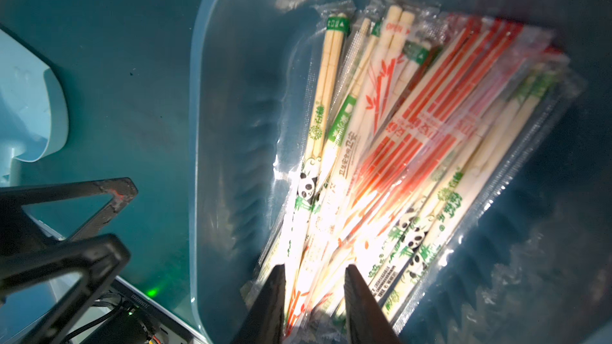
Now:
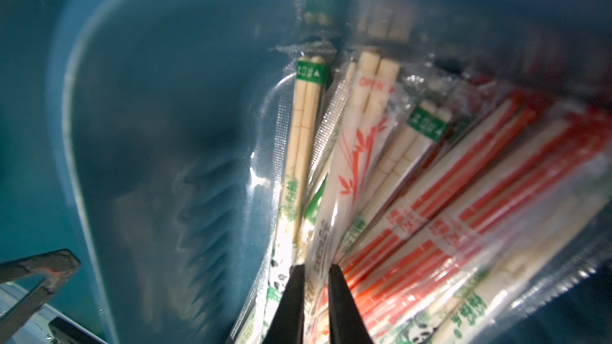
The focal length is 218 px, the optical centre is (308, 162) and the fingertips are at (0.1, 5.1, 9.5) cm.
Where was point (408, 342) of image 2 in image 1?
[404, 246]
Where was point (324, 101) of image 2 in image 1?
[344, 47]
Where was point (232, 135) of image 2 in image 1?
[273, 80]
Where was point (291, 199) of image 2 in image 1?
[319, 121]
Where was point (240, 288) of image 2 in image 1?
[269, 220]
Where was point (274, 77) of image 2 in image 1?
[308, 33]
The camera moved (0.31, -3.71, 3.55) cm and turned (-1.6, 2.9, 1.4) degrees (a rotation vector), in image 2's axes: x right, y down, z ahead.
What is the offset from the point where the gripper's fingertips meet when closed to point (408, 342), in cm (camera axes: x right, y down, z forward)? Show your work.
Match in image 1: (404, 246)
Lens distortion: small
Without the rotation = (404, 246) rotated by (1.6, -2.9, -1.4) degrees = (392, 235)
Shift in y = 235 - 342 = -107 px
Pixels from centre = 235 - 162 = 73 px
Depth = (focal length * move down - pixels from centre * move ahead) / shift = (218 * (-3.71) - 73 * 3.55) / (-107) = (-808.78 - 259.15) / (-107) = -1067.93 / (-107) = 10.0 cm
Right of the camera ≈ 4.6 cm
Down from the camera ≈ 7.8 cm
Offset = (right, down, depth) - fingertips = (4.6, 7.8, 10.0) - (0.1, 5.1, 9.5) = (4.5, 2.7, 0.5) cm
If I closed now, would that point be between the fingertips? no
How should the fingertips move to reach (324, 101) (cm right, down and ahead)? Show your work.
Match in image 1: (344, 47)
Lens distortion: small, but non-square pixels can throw off triangulation
Depth ≈ 7.6 cm
Right of the camera = (x - centre x) * depth / focal length = (324 - 308) * 7.6 / 218 = 0.6 cm
Down from the camera = (y - centre y) * depth / focal length = (101 - 162) * 7.6 / 218 = -2.1 cm
Offset = (right, down, depth) - fingertips = (0.6, -2.1, 7.6) - (0.1, 5.1, 9.5) = (0.5, -7.2, -1.9) cm
If I closed now, would that point be between the fingertips? no
